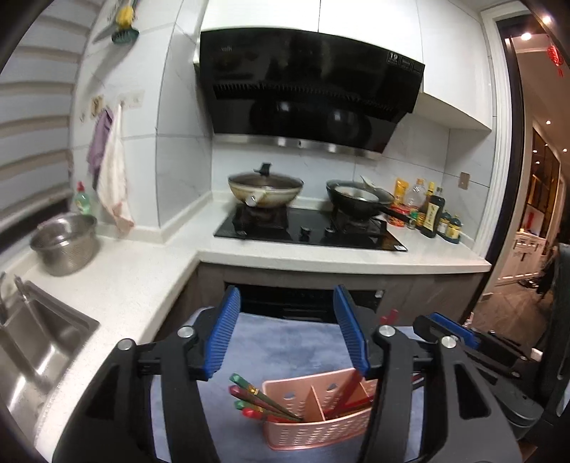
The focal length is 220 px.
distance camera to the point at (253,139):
103.8 cm
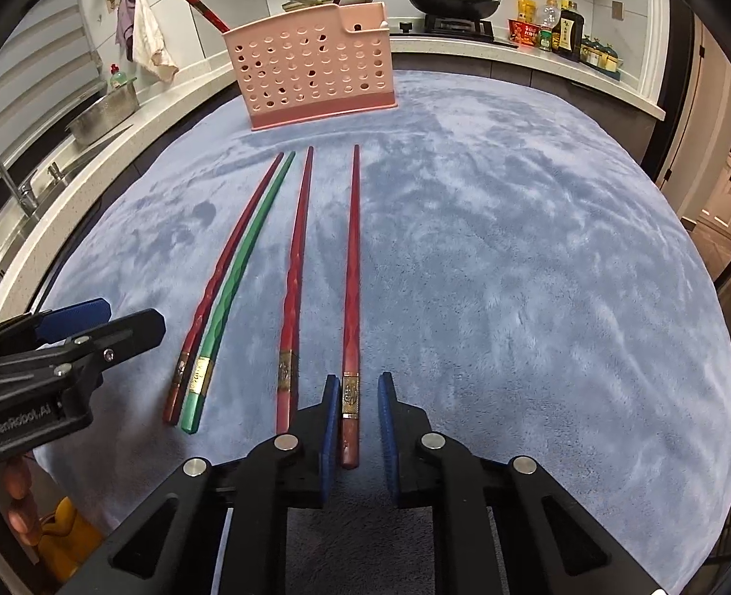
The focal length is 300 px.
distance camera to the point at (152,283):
17.9 cm
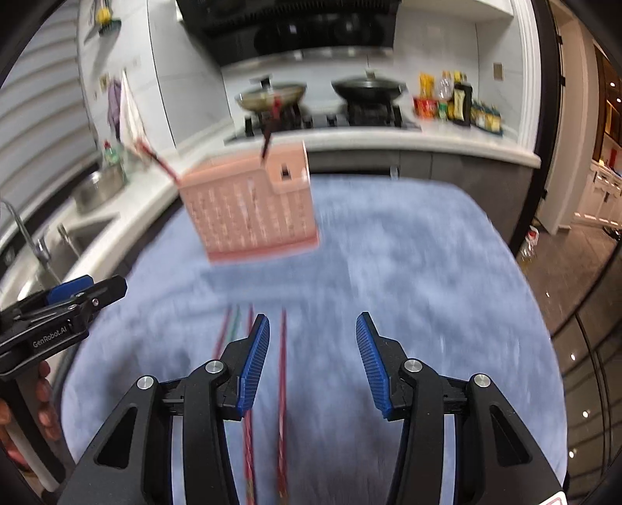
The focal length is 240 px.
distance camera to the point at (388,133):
69.9 cm
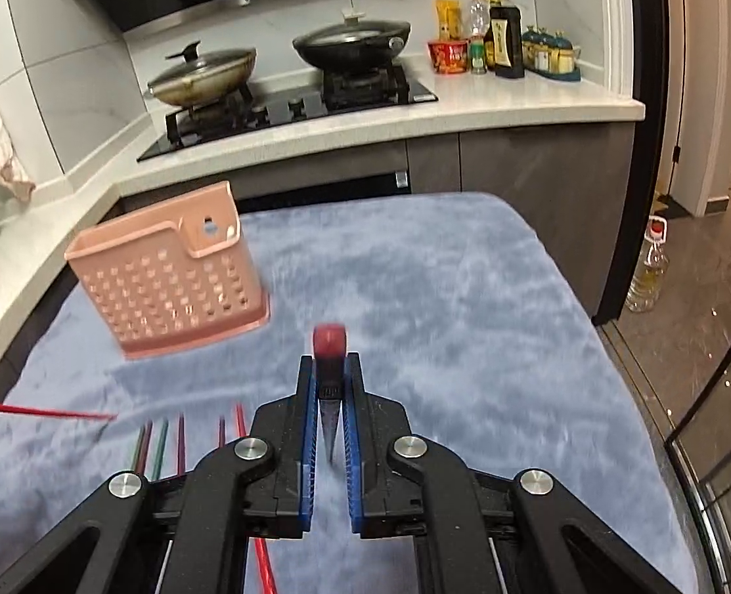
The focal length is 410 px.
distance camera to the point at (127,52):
105.7 cm
